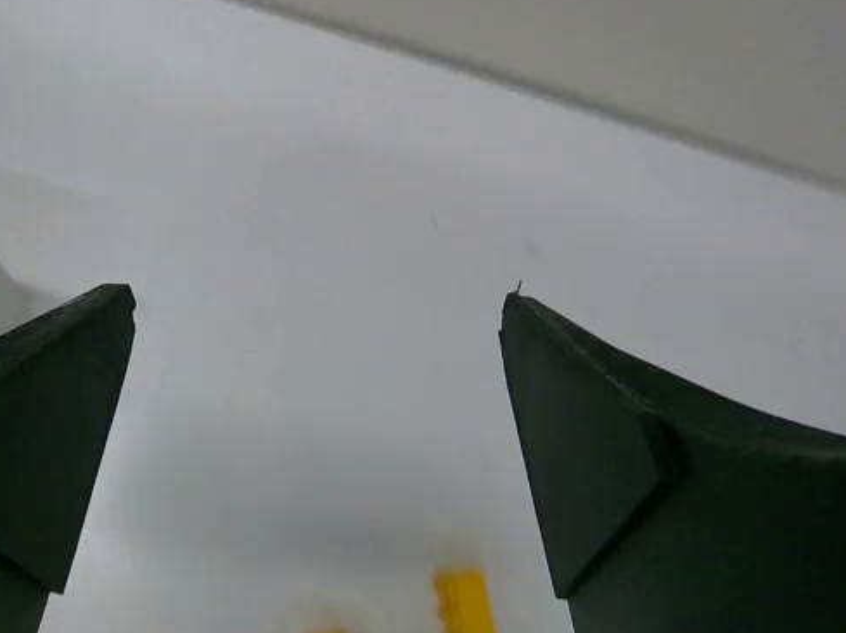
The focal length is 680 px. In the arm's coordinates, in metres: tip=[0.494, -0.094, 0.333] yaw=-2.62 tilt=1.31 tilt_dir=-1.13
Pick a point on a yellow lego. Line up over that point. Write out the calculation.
Yellow lego: pixel (462, 587)
Spot straight below the gripper: (203, 447)
Offset right in the picture: about 0.155 m
Offset up in the picture: about -0.078 m
Picture right, in the arm's axes = (cos(yaw), sin(yaw)) = (cos(-2.62), sin(-2.62)) = (-0.867, -0.498)
Picture up, in the arm's axes = (-sin(yaw), cos(yaw)) = (0.498, -0.867)
Move = offset right * picture right + offset up * picture up = 0.155 * (-0.867, -0.498) + (-0.078) * (0.498, -0.867) = (-0.173, -0.010) m
Target = tip + move = (0.494, -0.094) + (-0.173, -0.010) = (0.321, -0.104) m
Distance to move = sqrt((-0.173)^2 + (-0.010)^2) = 0.173 m
Lined up to begin with (within 0.02 m)? 0.173 >= 0.02, so no
